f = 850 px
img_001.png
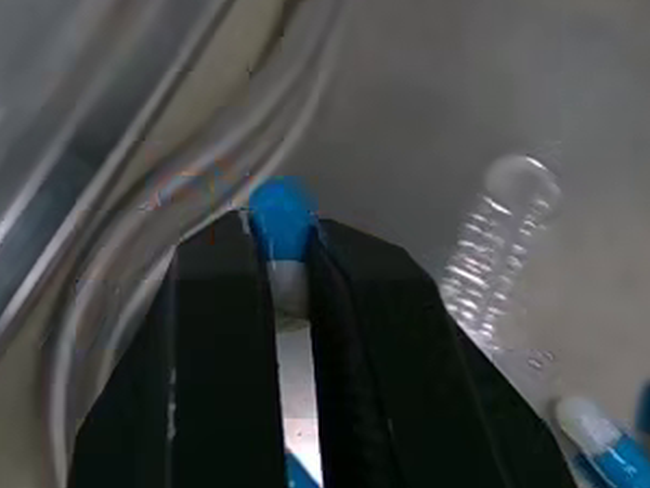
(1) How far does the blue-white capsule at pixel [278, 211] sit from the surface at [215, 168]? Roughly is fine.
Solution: 4 centimeters.
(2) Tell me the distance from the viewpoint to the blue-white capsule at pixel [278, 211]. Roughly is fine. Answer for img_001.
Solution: 10 centimeters.
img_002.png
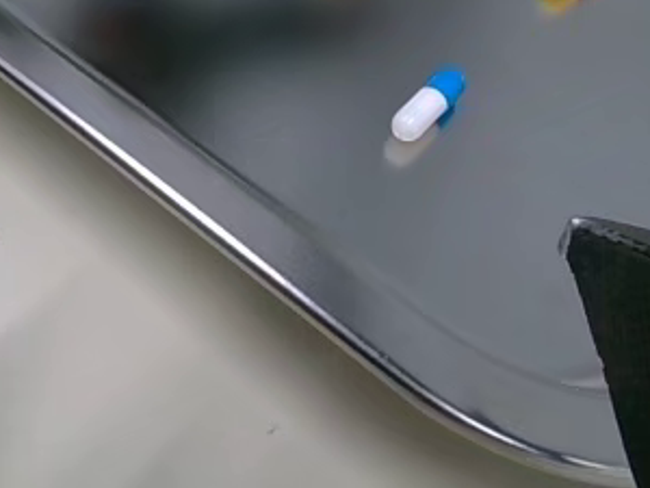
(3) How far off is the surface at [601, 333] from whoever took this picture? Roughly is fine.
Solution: 10 centimeters.
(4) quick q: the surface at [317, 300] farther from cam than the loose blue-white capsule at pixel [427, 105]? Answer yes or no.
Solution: No.
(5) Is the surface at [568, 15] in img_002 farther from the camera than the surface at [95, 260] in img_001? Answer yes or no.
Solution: Yes.
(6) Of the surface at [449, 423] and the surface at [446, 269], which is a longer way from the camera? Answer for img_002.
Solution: The surface at [446, 269].
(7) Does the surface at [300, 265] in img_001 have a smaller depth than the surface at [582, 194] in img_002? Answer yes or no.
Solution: Yes.
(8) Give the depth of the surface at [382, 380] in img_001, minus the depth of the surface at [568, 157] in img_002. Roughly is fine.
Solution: -12 centimeters.
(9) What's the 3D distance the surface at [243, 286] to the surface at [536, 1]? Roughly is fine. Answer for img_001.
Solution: 13 centimeters.
